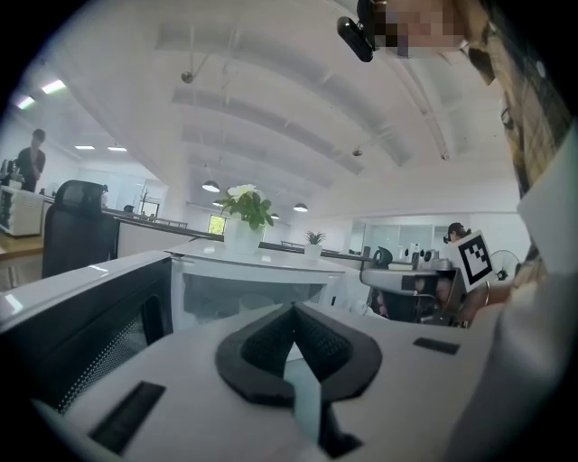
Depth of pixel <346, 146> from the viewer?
287 centimetres
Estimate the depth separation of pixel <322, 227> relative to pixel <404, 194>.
227 centimetres
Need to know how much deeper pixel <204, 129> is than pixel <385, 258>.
149 centimetres
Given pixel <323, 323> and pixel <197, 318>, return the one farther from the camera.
pixel <197, 318>
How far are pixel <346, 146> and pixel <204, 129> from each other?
361 centimetres
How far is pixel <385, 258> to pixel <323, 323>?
143 centimetres
